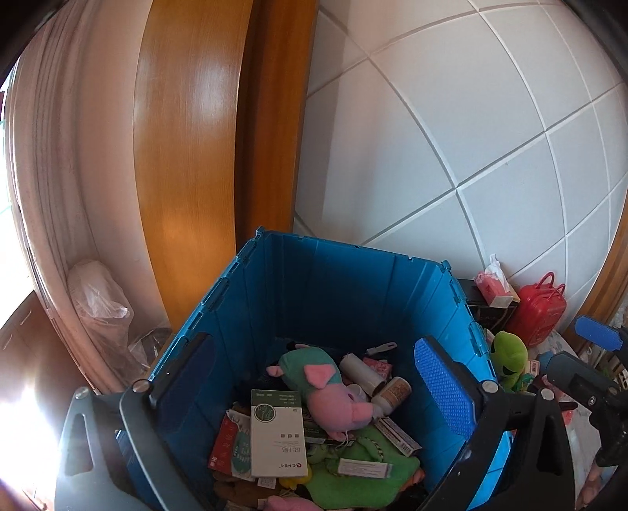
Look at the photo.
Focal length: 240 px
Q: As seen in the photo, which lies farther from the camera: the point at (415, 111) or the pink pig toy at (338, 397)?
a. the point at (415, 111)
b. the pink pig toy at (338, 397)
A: a
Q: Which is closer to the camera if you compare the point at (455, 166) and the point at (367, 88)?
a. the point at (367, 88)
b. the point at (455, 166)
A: a
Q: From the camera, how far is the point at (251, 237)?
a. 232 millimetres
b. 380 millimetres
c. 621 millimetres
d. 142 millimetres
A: c
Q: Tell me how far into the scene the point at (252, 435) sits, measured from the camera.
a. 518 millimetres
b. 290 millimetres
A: b
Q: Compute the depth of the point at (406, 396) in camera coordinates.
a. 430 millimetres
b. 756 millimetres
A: a
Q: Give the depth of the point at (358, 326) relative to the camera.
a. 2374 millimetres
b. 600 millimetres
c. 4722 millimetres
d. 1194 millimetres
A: b
